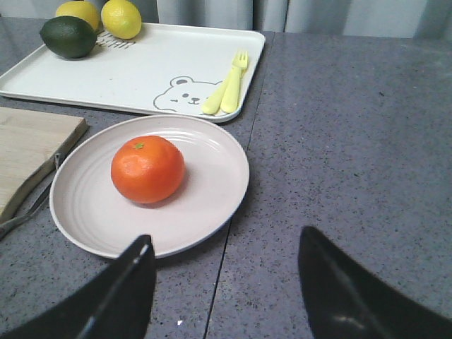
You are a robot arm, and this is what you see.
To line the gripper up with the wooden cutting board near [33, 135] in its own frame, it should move 23.0 centimetres left and 4.7 centimetres down.
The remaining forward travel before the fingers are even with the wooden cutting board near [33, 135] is 30.8 centimetres.
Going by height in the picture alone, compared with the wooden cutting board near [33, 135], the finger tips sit lower.
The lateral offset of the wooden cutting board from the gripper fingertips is 23.0 centimetres left.
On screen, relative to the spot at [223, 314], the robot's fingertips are higher.
